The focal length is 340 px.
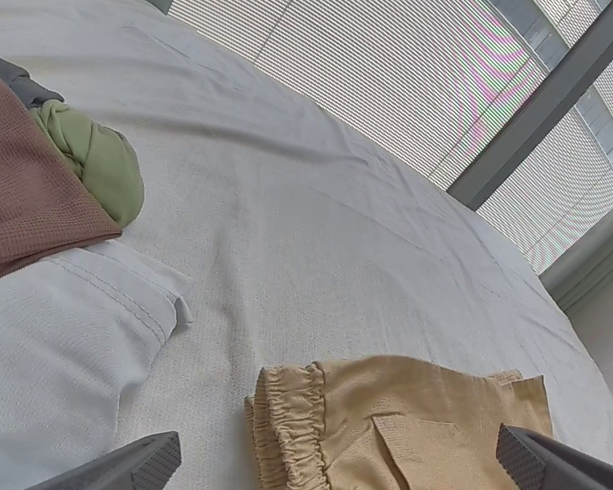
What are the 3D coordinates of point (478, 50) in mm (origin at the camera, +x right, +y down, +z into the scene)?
(620, -730, 1073)

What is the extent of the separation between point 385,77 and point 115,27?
876 mm

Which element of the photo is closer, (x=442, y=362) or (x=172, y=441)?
(x=172, y=441)

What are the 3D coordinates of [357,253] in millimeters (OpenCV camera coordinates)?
(66, 10, 436)

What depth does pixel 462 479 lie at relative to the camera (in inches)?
8.23

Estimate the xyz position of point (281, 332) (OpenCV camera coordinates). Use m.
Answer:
(-0.020, 0.070, 0.269)

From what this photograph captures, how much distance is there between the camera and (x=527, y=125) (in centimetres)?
119.1

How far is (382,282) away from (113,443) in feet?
1.120

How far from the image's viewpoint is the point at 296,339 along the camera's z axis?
0.892 ft

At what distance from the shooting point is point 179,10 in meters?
0.938

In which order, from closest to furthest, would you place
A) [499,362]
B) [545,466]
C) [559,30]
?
1. [545,466]
2. [499,362]
3. [559,30]

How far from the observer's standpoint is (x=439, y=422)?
244mm

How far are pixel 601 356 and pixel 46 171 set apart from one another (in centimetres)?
224.7

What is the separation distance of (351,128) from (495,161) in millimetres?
692

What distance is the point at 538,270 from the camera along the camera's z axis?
159.6 centimetres

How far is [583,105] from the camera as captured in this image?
1122mm

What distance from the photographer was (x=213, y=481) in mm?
159

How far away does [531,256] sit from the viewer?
60.93 inches

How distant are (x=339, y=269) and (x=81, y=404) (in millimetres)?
294

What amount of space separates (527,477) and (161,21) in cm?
106.0

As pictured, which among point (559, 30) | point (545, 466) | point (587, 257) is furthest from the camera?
point (587, 257)

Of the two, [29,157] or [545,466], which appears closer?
[545,466]

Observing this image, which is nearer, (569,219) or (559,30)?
(559,30)
